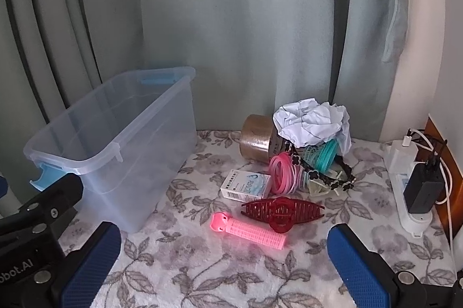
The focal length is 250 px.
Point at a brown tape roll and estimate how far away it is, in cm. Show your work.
Position in the image: (261, 142)
Opposite edges: (258, 160), (265, 116)
Size in the image = √((265 − 258)² + (160 − 116)²) = 45 px
Real size ≈ 7.7 cm
Distance from the camera = focal length × real size / size in the image = 250 × 7.7 / 45 = 42.8 cm
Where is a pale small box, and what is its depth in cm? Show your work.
Position in the image: (243, 186)
Opposite edges: (223, 182), (269, 190)
Size in the image = √((269 − 223)² + (190 − 182)²) = 47 px
Real size ≈ 7.1 cm
Distance from the camera = focal length × real size / size in the image = 250 × 7.1 / 47 = 37.8 cm
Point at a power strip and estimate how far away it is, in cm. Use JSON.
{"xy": [414, 224], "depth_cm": 23.7}
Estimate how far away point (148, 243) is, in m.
0.314
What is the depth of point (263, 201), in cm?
32.6
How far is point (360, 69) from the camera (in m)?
0.334
